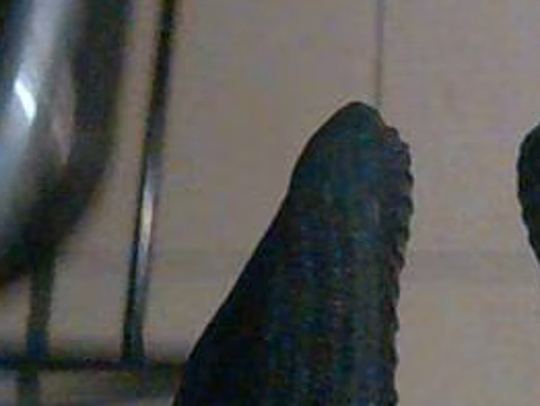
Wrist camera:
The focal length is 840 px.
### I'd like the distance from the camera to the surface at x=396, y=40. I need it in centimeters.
It's roughly 66.6 centimeters from the lens.

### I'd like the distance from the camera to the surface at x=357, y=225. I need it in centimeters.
It's roughly 7.6 centimeters from the lens.

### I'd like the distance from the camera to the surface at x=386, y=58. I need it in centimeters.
It's roughly 66.6 centimeters from the lens.

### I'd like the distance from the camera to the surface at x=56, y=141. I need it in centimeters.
It's roughly 28.4 centimeters from the lens.

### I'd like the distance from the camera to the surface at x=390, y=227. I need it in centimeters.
It's roughly 8.1 centimeters from the lens.

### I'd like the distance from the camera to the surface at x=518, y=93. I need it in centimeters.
It's roughly 61.8 centimeters from the lens.

